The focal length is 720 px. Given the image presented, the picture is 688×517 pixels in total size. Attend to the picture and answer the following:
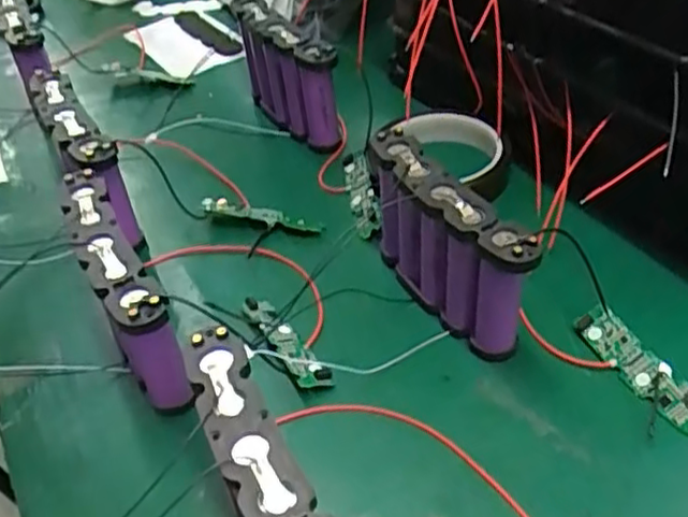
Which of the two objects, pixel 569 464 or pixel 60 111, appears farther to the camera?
pixel 60 111

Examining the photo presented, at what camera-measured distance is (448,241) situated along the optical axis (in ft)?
1.142

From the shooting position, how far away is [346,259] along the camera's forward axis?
44.7cm

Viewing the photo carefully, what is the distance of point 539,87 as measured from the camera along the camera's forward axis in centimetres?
43.4

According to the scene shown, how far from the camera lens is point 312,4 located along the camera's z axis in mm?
595

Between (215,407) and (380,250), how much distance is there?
196 millimetres

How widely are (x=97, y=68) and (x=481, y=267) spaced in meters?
0.459

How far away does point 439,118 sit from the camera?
497mm

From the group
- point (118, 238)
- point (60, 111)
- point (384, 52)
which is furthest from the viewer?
point (384, 52)

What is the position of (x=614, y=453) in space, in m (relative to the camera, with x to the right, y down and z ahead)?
(0.122, 0.088, 0.318)

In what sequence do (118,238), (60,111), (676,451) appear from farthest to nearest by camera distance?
1. (60,111)
2. (118,238)
3. (676,451)

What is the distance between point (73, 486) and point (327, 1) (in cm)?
42.6

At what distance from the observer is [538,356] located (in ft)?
1.195

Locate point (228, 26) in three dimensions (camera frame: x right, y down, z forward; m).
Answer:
(-0.114, -0.228, 0.732)

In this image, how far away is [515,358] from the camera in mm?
366

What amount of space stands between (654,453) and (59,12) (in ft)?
2.347

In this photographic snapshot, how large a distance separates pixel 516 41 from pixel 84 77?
409 mm

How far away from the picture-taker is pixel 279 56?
19.35 inches

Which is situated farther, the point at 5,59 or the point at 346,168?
the point at 5,59

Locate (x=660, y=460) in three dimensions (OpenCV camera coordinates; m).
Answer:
(0.142, 0.090, 0.314)

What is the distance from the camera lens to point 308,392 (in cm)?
35.9

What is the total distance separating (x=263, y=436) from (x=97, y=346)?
0.616 ft

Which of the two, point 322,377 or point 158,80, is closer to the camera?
point 322,377
